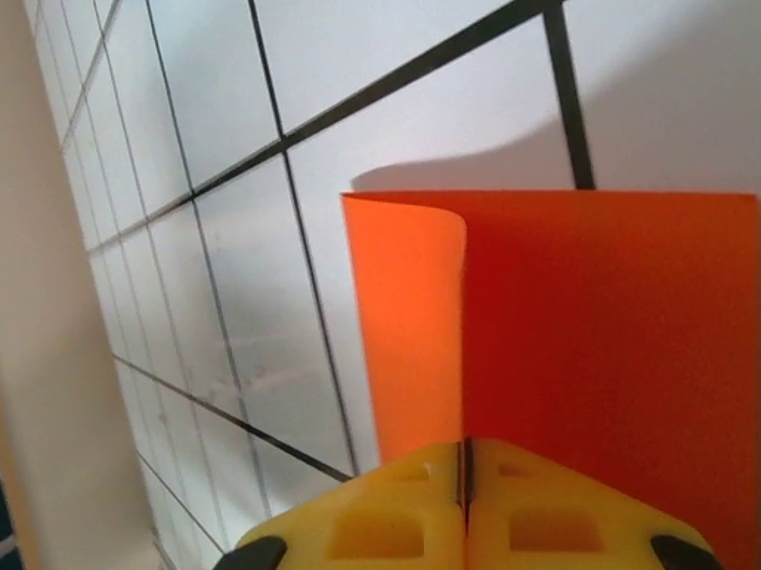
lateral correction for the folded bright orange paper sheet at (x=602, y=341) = 2 cm right.
